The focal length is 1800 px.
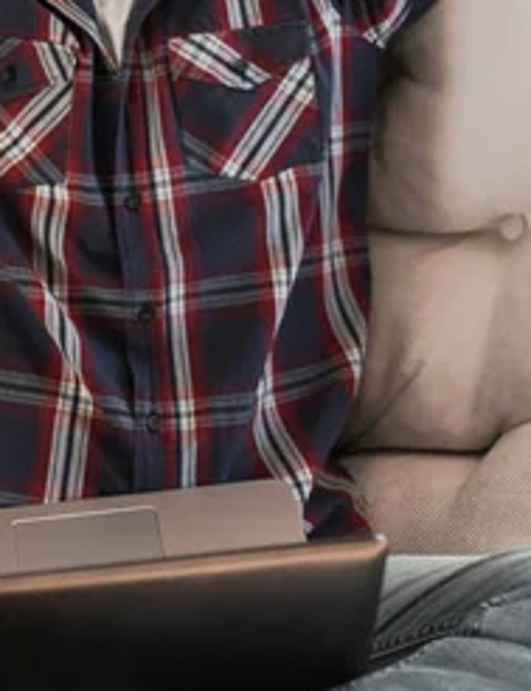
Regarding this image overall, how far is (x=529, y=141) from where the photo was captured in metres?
1.49

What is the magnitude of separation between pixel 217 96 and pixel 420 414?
0.32 meters

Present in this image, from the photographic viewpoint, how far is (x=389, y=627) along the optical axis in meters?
1.34

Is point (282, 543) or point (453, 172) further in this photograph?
point (453, 172)

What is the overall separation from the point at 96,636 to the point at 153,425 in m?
0.43

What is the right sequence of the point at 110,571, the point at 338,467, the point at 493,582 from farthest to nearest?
the point at 338,467
the point at 493,582
the point at 110,571

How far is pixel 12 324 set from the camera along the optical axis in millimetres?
1442

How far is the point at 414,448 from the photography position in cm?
157

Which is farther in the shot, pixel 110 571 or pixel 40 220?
pixel 40 220

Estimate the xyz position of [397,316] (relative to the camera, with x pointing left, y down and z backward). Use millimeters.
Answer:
(-113, -26, -1562)

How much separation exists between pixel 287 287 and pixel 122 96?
0.21 meters

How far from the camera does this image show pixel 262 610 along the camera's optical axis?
1046 mm

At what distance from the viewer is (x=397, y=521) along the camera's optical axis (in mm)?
1498

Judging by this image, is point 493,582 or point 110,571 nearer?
point 110,571

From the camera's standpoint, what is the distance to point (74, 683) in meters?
1.10

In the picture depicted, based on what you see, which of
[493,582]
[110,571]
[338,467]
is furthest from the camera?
[338,467]

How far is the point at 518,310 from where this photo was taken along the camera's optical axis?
4.94 ft

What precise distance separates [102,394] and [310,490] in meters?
0.19

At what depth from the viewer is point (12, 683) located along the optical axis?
108 centimetres

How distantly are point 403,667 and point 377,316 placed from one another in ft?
1.37

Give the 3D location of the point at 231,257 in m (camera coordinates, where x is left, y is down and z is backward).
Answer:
(0.03, -0.07, -1.45)

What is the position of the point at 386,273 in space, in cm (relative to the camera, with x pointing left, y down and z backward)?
(-11, -6, -158)

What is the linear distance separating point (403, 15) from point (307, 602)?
2.01ft
